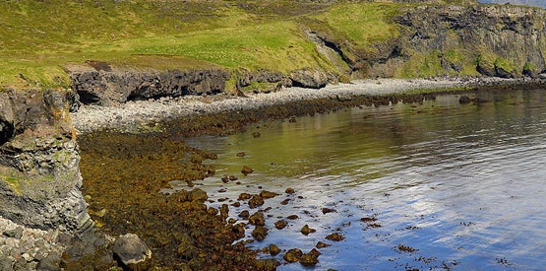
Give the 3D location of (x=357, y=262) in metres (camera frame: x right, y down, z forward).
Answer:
(4.58, 6.88, 30.79)

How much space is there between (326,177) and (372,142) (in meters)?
18.0

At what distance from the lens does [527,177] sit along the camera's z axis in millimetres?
47660

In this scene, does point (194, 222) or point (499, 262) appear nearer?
point (499, 262)

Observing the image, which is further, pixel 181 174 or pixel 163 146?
pixel 163 146

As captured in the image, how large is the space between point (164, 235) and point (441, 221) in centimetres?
1780

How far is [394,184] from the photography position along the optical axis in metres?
46.1

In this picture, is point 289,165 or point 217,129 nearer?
point 289,165

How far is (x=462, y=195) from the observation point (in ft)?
140

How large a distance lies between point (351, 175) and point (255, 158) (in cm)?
1194

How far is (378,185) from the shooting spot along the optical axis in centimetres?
4591

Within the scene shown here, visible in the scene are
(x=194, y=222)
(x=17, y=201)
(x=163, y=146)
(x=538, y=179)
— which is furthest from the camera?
(x=163, y=146)

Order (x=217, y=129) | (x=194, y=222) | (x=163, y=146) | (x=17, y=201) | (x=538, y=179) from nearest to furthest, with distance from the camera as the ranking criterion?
(x=17, y=201) → (x=194, y=222) → (x=538, y=179) → (x=163, y=146) → (x=217, y=129)

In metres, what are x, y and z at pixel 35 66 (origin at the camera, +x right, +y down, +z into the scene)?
(-33.22, -9.64, 77.39)

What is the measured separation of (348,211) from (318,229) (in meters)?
4.15

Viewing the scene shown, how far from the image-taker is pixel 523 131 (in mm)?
72200

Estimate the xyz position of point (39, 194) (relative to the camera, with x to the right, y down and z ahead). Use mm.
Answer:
(-12355, 3127, 29475)

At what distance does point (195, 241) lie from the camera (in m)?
33.0

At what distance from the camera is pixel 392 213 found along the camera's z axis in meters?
38.8

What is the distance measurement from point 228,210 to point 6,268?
663 inches

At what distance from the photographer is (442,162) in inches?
2142

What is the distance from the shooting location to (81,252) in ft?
94.7

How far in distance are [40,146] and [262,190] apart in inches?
763
